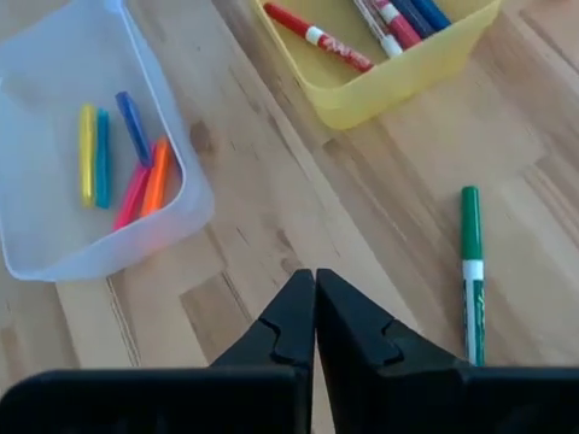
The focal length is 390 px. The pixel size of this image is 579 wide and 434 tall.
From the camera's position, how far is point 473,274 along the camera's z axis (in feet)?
0.77

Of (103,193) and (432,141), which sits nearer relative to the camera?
(432,141)

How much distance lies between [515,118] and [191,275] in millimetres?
245

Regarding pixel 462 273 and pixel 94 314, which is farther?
pixel 94 314

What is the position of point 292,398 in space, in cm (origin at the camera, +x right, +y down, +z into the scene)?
(0.0, 1.6, 3.5)

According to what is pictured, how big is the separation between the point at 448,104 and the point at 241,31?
175 millimetres

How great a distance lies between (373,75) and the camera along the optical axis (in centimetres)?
21.7

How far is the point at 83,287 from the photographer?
0.29 metres

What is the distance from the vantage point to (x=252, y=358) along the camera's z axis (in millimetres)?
60

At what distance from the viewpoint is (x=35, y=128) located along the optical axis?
32.5 cm

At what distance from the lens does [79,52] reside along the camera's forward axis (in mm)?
309

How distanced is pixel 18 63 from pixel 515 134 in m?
0.37

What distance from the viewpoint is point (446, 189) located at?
258 millimetres

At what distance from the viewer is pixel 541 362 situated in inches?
8.83

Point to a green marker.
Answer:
(471,271)

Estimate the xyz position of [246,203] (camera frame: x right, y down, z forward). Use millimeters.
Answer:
(-31, -10, 283)

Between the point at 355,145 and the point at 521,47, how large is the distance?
132 millimetres
